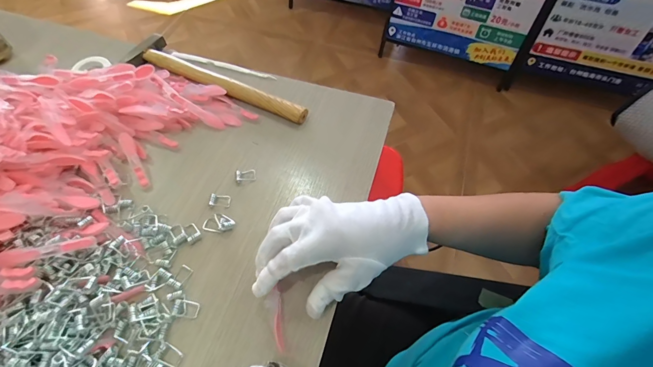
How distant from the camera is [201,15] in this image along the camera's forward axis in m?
1.665

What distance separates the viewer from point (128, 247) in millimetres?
320

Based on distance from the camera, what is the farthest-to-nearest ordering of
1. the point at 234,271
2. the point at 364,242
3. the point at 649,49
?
the point at 649,49 → the point at 234,271 → the point at 364,242

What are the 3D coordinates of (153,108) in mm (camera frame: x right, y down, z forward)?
(-206, -89, 389)

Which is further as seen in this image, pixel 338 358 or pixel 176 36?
pixel 176 36

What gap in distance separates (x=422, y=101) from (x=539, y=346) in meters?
1.361

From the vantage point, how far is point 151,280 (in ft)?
1.004

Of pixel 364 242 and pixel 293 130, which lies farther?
pixel 293 130

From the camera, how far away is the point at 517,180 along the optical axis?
1.356 meters

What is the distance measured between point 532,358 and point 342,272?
14.1 centimetres

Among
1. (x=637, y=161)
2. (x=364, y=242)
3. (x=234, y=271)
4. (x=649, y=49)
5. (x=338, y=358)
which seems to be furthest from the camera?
(x=649, y=49)

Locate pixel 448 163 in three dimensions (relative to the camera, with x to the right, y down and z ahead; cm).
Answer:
(48.0, -8.0, 129.2)

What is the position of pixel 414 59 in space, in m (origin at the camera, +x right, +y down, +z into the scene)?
(0.408, -0.572, 1.515)

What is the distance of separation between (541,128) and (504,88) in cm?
24.2

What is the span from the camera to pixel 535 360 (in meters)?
0.200

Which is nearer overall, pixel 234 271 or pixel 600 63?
pixel 234 271

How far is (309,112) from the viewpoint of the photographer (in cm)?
41.6

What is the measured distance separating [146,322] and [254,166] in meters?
0.183

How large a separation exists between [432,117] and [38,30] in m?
1.265

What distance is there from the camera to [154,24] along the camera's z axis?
1.583 meters

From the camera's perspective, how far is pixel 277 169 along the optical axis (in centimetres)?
37.6

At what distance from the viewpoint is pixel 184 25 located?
1.619 m

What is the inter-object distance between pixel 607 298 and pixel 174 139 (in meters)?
0.432
